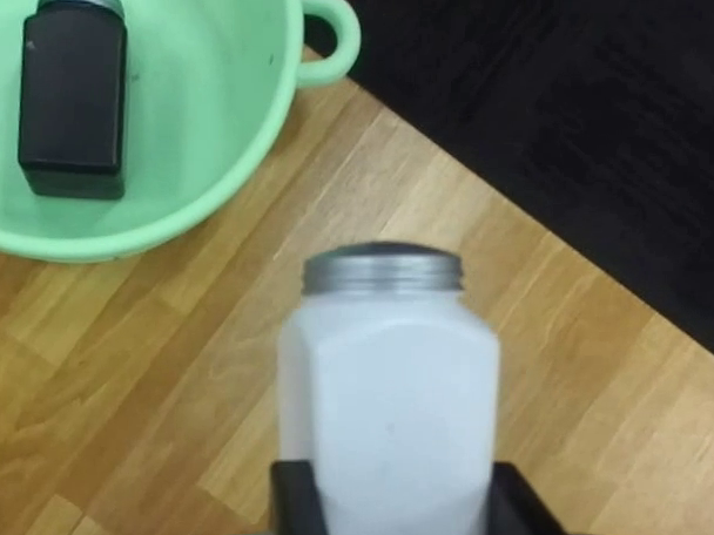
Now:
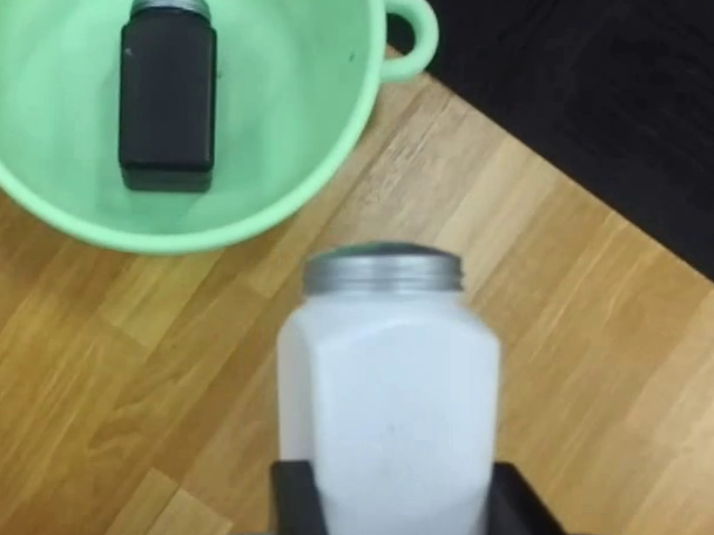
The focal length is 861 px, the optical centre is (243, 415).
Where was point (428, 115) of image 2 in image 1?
[356, 126]
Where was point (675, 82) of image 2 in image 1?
[633, 125]
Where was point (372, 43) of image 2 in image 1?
[289, 44]
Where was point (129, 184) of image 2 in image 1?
[36, 189]
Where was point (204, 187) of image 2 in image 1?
[117, 194]
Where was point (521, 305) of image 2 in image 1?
hidden
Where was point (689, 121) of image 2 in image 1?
[647, 163]
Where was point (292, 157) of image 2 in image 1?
[212, 165]
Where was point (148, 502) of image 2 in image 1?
[50, 531]
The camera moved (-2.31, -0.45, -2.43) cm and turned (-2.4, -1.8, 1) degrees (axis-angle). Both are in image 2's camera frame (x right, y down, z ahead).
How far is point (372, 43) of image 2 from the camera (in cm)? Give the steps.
In image 1: (289, 44)
Lens distortion: small
Corrected for the turn = (289, 44) rotated by (2.4, 1.8, -1) degrees = (310, -1)
Parallax in x = 310 - 372 = -62 px
Pixels from centre = 310 - 243 = 67 px
Depth = (focal length * move right - pixels from centre * move ahead) / parallax = (861 * (-2.31) - 67 * (-2.43)) / (-62) = (-1988.91 - (-162.81)) / (-62) = -1826.1 / (-62) = 29.5 cm
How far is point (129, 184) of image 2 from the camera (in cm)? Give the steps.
In image 1: (36, 189)
Lens distortion: small
Corrected for the turn = (36, 189) rotated by (2.4, 1.8, -1) degrees = (58, 155)
Parallax in x = 58 - 129 = -71 px
Pixels from centre = 58 - 243 = -185 px
Depth = (focal length * move right - pixels from centre * move ahead) / parallax = (861 * (-2.31) - (-185) * (-2.43)) / (-71) = (-1988.91 - 449.55) / (-71) = -2438.46 / (-71) = 34.3 cm
